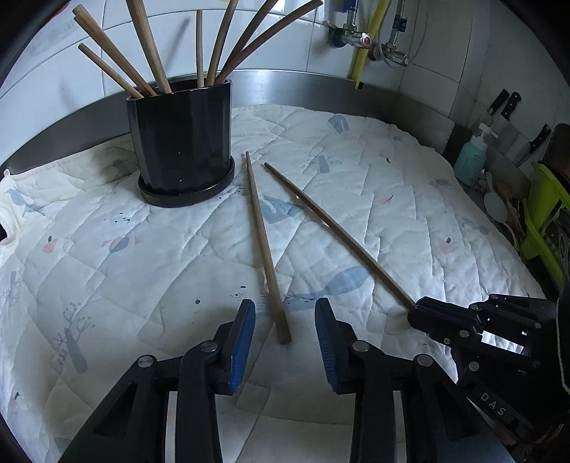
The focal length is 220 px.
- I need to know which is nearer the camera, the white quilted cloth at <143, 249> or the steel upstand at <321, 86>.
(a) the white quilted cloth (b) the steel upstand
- a
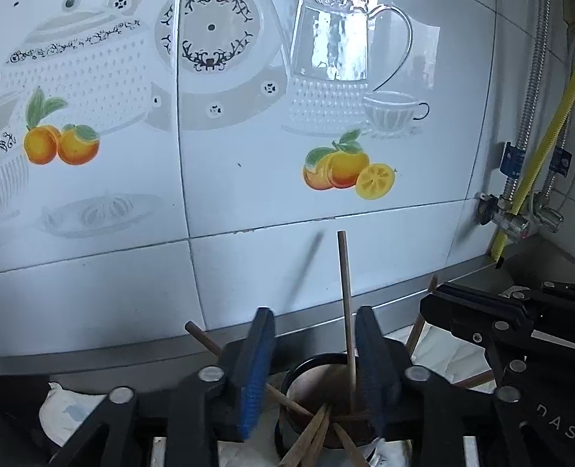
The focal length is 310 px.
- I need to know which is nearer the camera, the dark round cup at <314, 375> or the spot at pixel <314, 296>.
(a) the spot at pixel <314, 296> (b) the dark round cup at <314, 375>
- b
